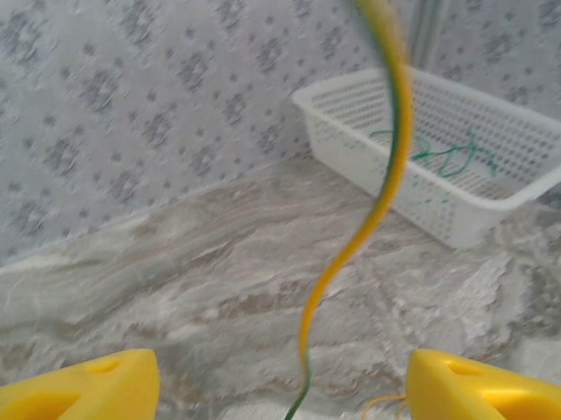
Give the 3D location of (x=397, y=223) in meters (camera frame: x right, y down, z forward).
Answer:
(0.156, 0.018, 0.533)

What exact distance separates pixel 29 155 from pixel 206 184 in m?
0.238

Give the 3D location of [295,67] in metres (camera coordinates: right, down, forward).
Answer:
(0.022, -0.210, 0.594)

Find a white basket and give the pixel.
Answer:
(453, 150)

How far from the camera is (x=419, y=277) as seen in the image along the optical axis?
0.459 m

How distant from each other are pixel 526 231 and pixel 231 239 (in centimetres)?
38.9

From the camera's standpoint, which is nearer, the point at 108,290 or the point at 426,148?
the point at 108,290

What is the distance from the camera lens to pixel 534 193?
0.415m

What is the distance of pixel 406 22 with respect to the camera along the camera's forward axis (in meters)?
0.688

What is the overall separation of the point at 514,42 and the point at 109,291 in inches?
26.10

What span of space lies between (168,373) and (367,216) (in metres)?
0.317

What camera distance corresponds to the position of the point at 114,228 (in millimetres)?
508

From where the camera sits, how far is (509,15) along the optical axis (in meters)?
0.599

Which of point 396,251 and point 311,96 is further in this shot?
point 311,96

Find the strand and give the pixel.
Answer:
(352, 253)

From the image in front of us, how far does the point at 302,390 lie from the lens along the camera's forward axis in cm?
34.9

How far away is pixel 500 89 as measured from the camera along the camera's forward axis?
2.118 ft

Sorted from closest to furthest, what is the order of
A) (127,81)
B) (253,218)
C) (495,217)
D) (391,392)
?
1. (391,392)
2. (495,217)
3. (127,81)
4. (253,218)

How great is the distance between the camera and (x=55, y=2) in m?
0.377
